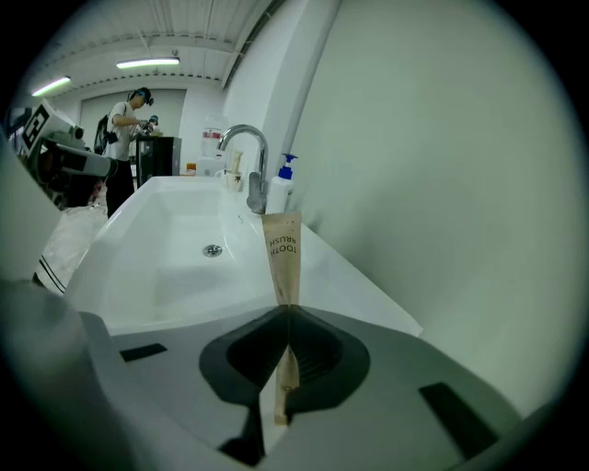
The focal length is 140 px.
Between pixel (368,135) and pixel (317,308), the one that lies farther from the camera is pixel (368,135).
Relative to the camera, pixel (321,136) sits at a depth of 45.8 centimetres.
The distance from the camera to pixel (297,106) exceeds that to pixel (373,169) by 19.1 centimetres.
The estimated depth of pixel (294,152) from the camera is 59.3 centimetres.
Going straight from pixel (368,135) to pixel (317,308) covers 45.8 centimetres.
